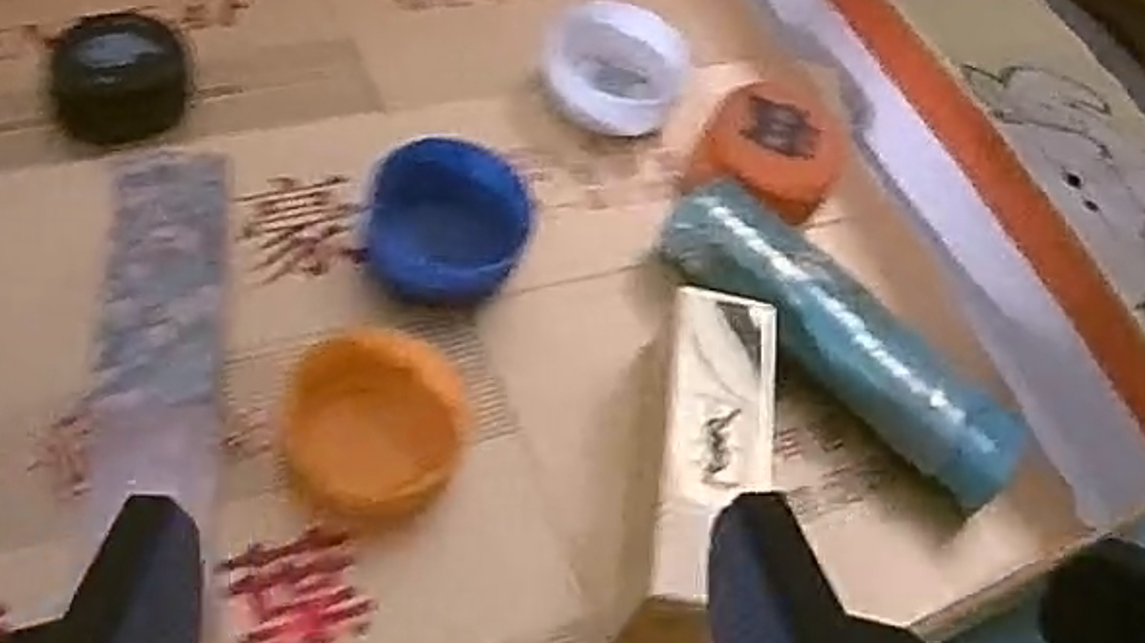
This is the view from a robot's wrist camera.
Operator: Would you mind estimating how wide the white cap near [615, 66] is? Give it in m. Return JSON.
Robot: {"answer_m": 0.032}
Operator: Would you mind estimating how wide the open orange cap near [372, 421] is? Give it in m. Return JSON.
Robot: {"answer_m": 0.032}
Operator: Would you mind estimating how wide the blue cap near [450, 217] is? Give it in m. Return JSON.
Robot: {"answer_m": 0.030}
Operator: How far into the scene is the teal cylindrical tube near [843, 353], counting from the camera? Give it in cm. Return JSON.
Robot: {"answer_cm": 21.0}
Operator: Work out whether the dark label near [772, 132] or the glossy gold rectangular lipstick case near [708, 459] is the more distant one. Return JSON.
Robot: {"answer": "dark label"}
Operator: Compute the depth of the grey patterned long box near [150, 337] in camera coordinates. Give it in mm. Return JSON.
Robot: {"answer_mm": 177}
